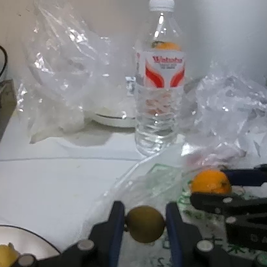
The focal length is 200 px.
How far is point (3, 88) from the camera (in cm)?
35.5
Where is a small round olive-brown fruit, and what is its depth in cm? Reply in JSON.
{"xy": [145, 224], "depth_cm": 11.3}
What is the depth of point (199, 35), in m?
0.537
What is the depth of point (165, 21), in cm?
20.6
